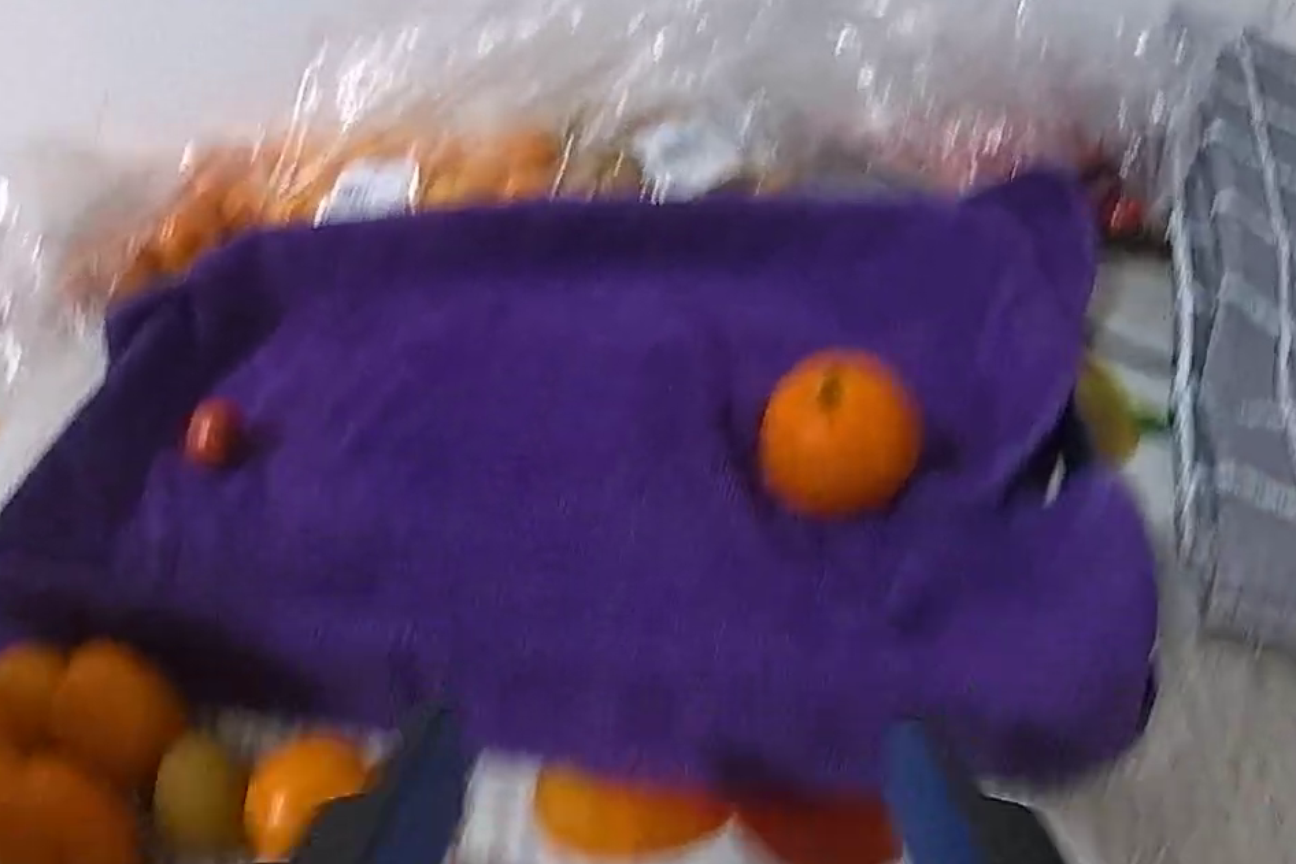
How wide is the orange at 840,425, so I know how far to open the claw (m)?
0.042 m.
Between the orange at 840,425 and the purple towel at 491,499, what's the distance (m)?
0.105 m.
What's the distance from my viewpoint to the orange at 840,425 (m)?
0.209 m.
